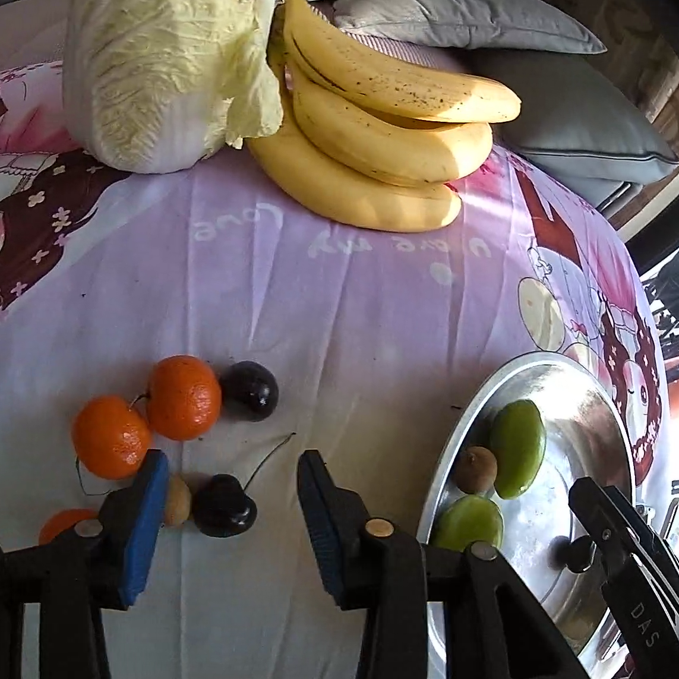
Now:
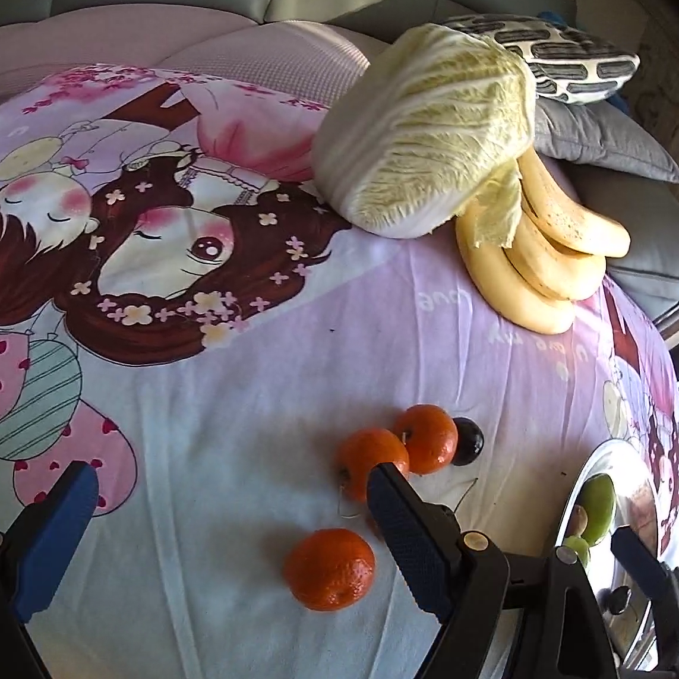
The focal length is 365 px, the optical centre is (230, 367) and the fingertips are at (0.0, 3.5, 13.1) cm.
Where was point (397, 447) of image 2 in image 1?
[121, 414]
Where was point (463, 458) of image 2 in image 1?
[254, 411]
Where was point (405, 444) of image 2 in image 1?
[136, 409]
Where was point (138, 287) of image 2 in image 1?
out of view
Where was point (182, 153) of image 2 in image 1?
out of view
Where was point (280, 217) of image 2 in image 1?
[48, 192]
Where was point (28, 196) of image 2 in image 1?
out of view
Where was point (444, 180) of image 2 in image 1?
[158, 90]
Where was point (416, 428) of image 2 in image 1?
[153, 388]
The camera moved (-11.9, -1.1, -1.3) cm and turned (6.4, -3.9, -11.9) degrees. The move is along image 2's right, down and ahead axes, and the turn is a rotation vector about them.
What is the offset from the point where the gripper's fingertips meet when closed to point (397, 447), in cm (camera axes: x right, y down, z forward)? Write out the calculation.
Same point in image 1: (121, 414)
Lens distortion: too large to triangulate
Depth by eye: about 15.4 cm
Right of the camera: about 7.8 cm
Down from the camera: about 3.7 cm
Offset = (right, down, depth) - fingertips = (7.8, 3.7, 15.4) - (0.0, 3.5, 13.1) = (7.8, 0.2, 2.3) cm
Is that point where the fingertips would close? no
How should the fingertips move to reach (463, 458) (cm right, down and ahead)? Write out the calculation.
Same point in image 1: (254, 411)
Lens distortion: too large to triangulate
Depth by eye: about 17.0 cm
Right of the camera: about 13.1 cm
Down from the camera: about 5.1 cm
Offset = (right, down, depth) - fingertips = (13.1, 5.1, 17.0) - (0.0, 3.5, 13.1) = (13.1, 1.6, 3.9) cm
Is that point where the fingertips would close? no
